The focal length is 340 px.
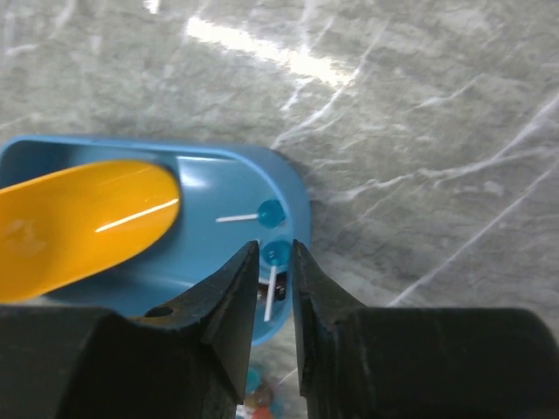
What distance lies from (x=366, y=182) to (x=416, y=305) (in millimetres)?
72

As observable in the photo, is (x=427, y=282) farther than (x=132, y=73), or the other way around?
(x=132, y=73)

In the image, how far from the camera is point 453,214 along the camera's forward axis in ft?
0.550

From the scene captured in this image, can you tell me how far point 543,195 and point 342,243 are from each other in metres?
0.096

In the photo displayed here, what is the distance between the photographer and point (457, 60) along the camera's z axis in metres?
0.151

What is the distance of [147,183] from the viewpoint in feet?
0.662

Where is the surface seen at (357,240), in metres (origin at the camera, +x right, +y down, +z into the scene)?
(0.039, 0.018, 0.186)

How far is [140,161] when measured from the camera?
19.8 cm

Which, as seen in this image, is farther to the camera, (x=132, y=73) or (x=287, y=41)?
(x=132, y=73)

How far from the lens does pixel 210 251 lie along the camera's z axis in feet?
0.699

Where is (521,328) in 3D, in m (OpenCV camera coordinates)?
(0.023, 0.012, 0.033)

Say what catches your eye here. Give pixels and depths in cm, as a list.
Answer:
- blue lollipop (277, 255): 18.7 cm

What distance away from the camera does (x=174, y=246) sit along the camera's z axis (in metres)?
0.220

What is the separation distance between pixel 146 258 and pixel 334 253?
0.127 meters

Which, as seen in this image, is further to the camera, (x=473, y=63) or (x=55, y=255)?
(x=55, y=255)

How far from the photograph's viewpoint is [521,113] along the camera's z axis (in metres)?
0.149

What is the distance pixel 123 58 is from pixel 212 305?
7.26 inches

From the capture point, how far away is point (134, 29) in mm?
197
